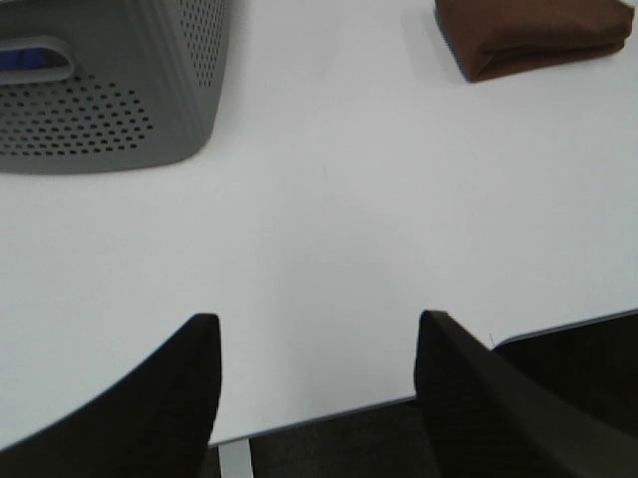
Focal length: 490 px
| viewer distance to the surface at 460,445 | 9 centimetres. |
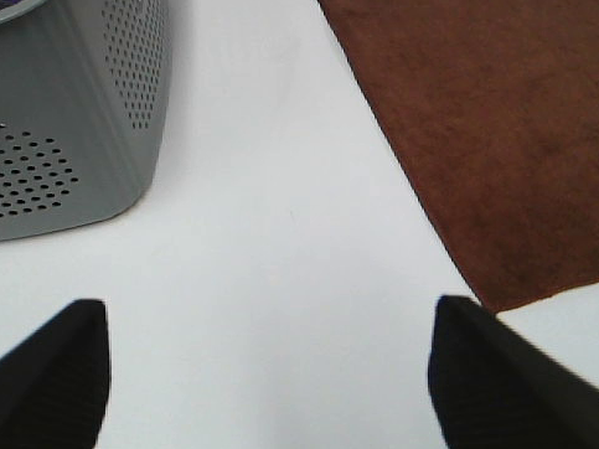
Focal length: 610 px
| viewer distance to the surface at 331,403 | 37 centimetres. |
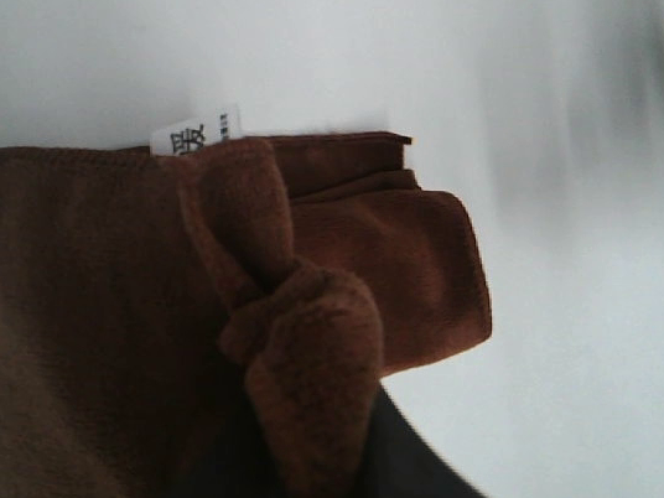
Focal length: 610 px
| viewer distance to the surface at 603,284 | 35 centimetres. |
